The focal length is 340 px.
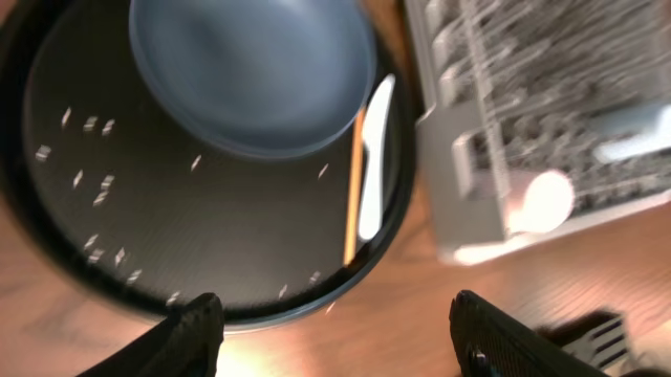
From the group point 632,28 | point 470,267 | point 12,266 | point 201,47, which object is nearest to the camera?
point 12,266

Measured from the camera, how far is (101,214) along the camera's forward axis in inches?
10.39

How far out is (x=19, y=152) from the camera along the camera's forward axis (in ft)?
0.81

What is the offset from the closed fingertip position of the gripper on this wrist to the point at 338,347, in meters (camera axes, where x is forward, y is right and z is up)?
(0.240, 0.001, -0.123)

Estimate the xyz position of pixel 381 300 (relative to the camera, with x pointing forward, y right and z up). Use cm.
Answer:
(36.1, 4.5, -11.8)

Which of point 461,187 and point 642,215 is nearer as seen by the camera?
point 461,187

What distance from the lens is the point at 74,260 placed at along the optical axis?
249 millimetres

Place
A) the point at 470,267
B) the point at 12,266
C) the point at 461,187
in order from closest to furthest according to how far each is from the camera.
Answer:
1. the point at 12,266
2. the point at 461,187
3. the point at 470,267

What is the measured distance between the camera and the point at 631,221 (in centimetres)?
57.1

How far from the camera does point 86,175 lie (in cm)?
26.3

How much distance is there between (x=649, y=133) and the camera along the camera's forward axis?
0.43 meters

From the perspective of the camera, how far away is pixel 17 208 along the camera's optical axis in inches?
9.12

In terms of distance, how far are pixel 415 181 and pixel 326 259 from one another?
14.1 cm

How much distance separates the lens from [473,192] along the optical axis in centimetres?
34.2

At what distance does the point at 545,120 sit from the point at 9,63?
573mm

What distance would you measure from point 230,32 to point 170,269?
22.2 centimetres

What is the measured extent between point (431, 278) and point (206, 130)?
0.936 ft

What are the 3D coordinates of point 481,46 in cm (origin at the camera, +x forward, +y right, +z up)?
(44.2, 18.7, 18.5)

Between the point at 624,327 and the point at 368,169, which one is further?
the point at 624,327

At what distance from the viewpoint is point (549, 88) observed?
0.48 m

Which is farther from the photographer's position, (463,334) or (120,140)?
(120,140)

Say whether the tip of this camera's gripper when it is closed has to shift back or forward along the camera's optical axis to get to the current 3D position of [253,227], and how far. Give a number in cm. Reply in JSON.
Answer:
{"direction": "forward", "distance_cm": 21.6}

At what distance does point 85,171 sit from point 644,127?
2.041ft

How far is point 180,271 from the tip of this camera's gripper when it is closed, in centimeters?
23.1

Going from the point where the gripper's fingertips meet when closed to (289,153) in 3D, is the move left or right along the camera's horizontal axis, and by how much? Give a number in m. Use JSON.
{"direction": "left", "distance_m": 0.040}

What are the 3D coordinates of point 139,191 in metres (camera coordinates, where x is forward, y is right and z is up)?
(0.277, -0.163, -0.002)

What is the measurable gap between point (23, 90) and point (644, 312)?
2.773ft
